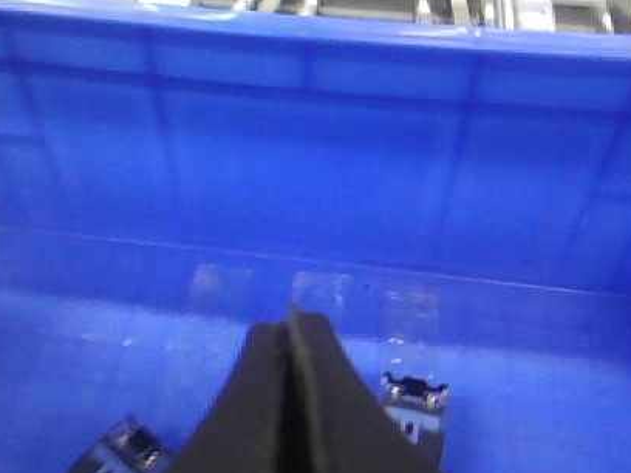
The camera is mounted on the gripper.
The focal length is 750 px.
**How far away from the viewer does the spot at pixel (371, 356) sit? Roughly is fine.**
37 centimeters

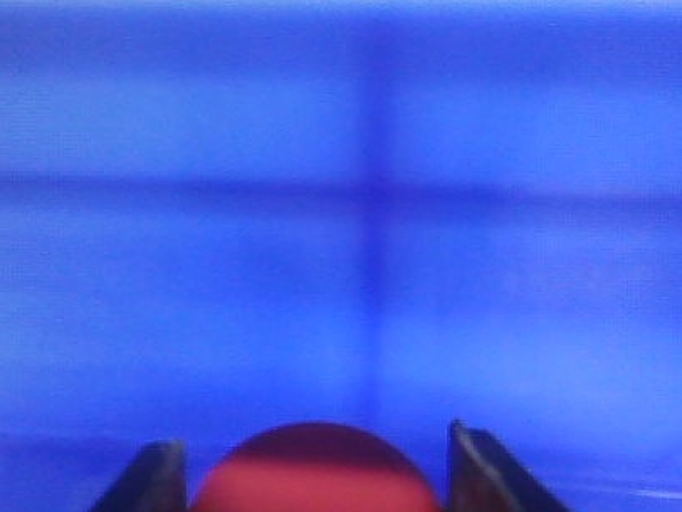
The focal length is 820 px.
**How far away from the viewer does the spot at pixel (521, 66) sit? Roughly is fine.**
8 centimeters

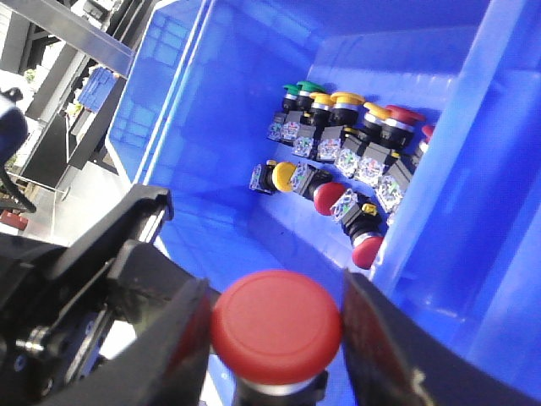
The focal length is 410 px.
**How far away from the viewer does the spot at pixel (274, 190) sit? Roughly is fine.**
53 centimeters

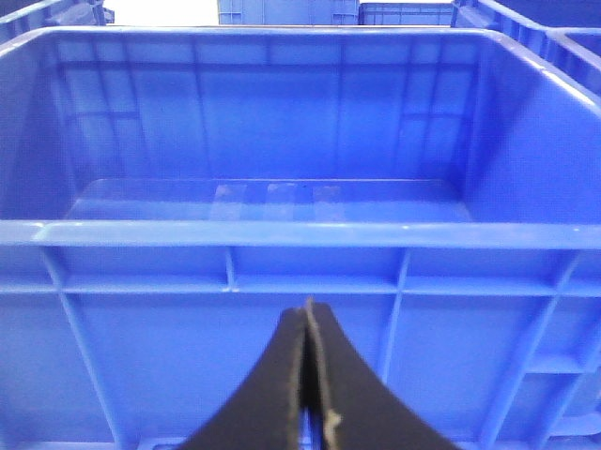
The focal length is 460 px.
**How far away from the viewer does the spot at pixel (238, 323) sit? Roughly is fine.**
19 centimeters

